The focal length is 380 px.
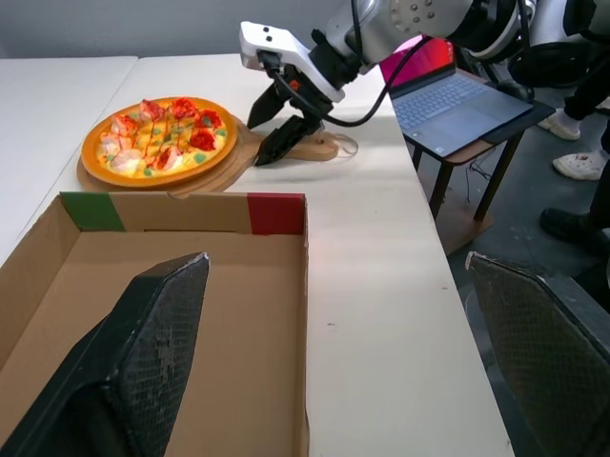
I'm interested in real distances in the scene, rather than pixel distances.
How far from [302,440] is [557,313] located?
0.607 feet

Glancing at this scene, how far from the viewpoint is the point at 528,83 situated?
346mm

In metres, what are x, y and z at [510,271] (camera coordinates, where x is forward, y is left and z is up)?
(0.082, -0.045, -0.009)

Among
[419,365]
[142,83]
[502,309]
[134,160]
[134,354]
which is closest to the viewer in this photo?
[134,354]

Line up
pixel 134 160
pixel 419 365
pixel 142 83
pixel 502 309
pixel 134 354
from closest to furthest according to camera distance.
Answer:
1. pixel 134 354
2. pixel 502 309
3. pixel 419 365
4. pixel 134 160
5. pixel 142 83

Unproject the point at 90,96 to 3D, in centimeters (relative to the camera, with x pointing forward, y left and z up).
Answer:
(55.2, 32.2, 19.8)

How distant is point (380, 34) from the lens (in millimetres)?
338

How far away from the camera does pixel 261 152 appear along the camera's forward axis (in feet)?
1.333

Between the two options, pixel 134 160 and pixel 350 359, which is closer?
pixel 350 359

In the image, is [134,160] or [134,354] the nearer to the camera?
[134,354]

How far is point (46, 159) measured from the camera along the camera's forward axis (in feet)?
1.451

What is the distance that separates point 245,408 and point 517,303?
0.689 feet

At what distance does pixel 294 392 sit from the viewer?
24.5cm

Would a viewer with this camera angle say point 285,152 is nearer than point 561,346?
No

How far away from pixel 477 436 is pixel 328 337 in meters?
0.113

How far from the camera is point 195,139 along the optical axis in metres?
0.397

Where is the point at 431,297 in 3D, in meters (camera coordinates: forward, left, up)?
(0.301, -0.101, -0.055)

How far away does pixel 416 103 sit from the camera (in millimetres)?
847

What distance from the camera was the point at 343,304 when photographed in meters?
0.295

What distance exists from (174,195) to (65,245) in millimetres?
110

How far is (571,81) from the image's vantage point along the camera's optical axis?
0.327m

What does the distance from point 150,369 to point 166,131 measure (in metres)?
0.397

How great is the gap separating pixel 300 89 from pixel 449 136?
19.75 inches
